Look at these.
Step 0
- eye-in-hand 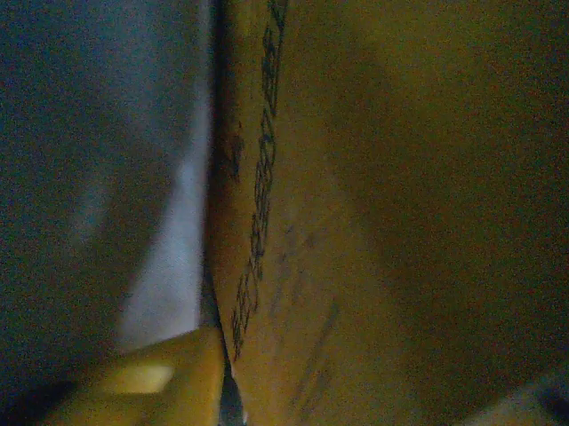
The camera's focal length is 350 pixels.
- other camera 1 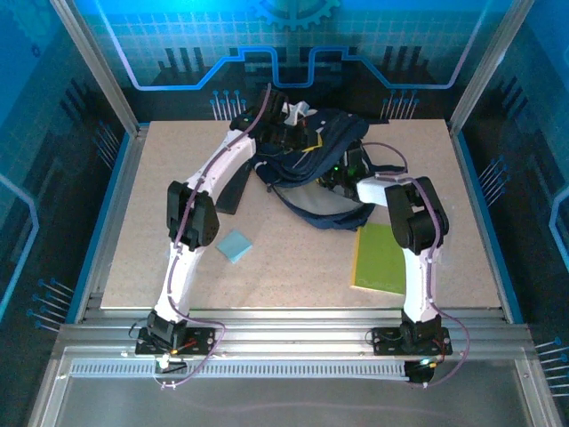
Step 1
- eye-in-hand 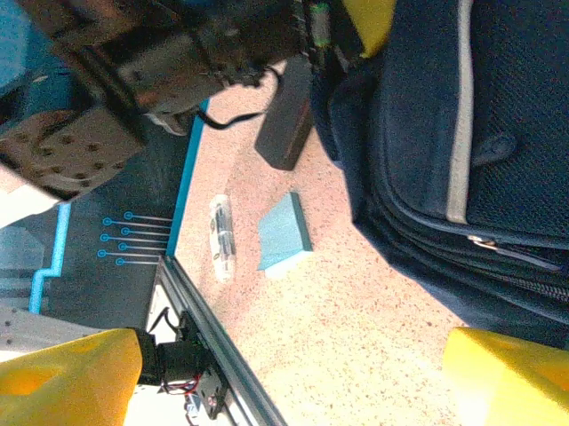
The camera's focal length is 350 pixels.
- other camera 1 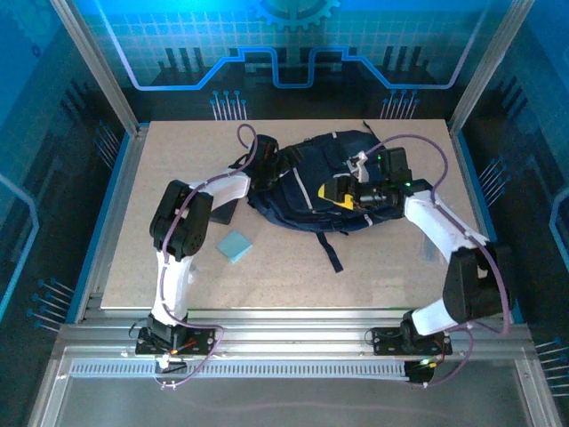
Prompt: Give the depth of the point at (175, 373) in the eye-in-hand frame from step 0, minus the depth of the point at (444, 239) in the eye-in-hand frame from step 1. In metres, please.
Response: -0.131 metres.

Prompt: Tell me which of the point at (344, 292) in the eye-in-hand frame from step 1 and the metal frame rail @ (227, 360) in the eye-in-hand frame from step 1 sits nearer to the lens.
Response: The point at (344, 292) in the eye-in-hand frame from step 1.

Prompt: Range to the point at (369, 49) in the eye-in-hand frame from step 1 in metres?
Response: 0.241 metres.

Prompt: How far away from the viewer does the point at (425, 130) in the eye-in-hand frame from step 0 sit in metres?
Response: 0.046 metres.

